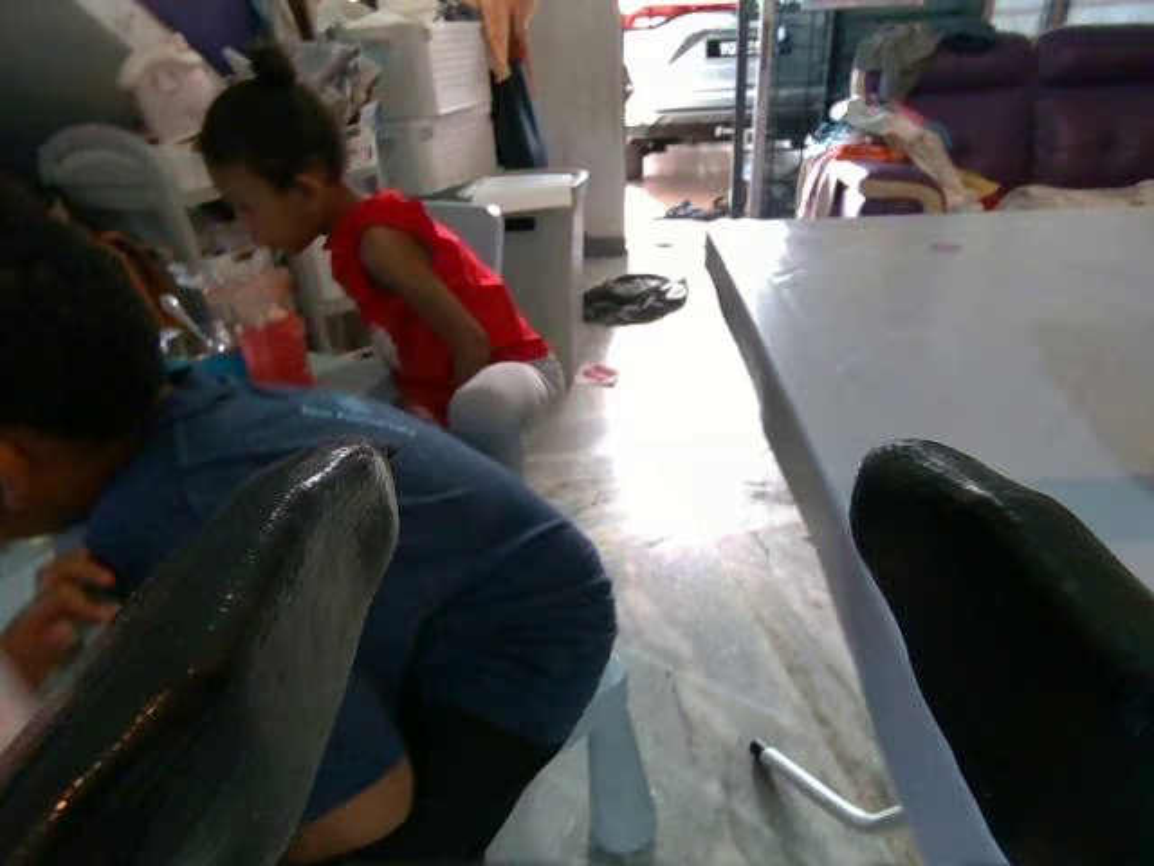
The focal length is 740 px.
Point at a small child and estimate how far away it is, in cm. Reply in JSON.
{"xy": [475, 374], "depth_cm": 98.4}
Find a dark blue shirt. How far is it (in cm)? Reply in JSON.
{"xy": [491, 614], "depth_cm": 58.1}
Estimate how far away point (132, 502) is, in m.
0.45
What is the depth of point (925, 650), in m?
0.09
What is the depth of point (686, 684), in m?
1.12
